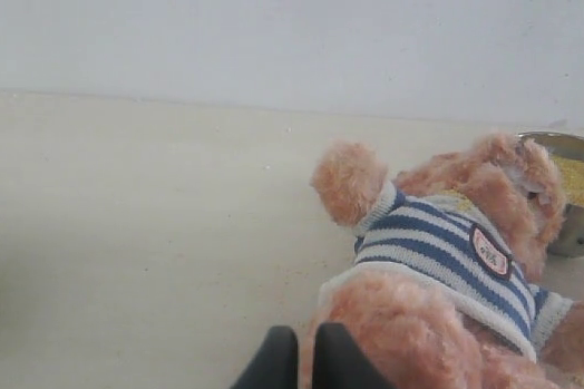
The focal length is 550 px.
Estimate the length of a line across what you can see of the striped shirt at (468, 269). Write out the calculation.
Physical size ≈ 13.7 cm
Endpoints: (355, 234), (571, 302)
Size in the image = sqrt((571 - 355)^2 + (302 - 234)^2) = 226 px
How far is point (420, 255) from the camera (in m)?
0.289
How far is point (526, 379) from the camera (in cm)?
23.0
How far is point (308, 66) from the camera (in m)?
0.643
